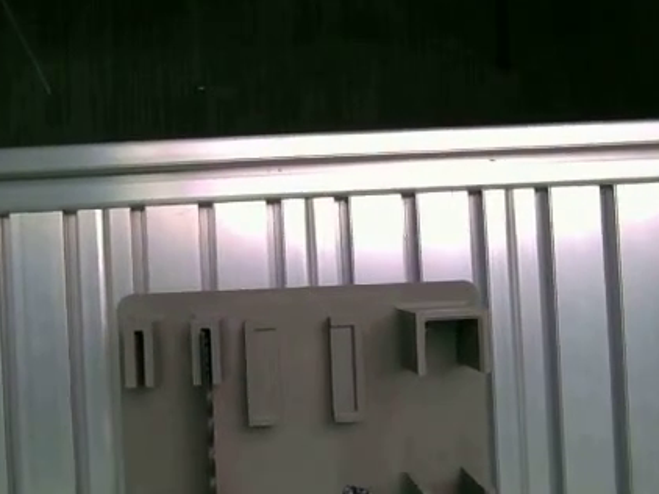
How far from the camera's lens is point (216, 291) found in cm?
35.1

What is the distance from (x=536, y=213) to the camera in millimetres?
381

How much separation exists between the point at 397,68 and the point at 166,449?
0.995 metres

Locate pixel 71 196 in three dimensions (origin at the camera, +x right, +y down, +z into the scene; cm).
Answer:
(-15.0, -3.0, 35.0)

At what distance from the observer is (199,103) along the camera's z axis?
115.4 centimetres

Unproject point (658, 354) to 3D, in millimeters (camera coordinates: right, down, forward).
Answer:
(196, 64, 383)

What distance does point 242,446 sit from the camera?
34.6 cm

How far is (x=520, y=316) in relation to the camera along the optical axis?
0.376 metres

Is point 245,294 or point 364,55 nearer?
point 245,294

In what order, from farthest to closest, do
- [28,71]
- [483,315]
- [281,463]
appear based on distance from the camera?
[28,71] → [281,463] → [483,315]

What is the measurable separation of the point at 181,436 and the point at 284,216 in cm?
14.0

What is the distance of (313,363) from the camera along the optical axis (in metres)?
0.352

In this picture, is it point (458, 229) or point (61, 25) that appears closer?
point (458, 229)

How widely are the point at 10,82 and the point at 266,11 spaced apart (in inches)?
19.73

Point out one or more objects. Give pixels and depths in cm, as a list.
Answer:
- memory stick (208, 432): 34.1 cm
- holder (380, 432): 35.6 cm

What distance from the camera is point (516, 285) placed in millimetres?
377

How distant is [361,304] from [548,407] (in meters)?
0.129

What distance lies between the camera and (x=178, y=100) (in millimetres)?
1151
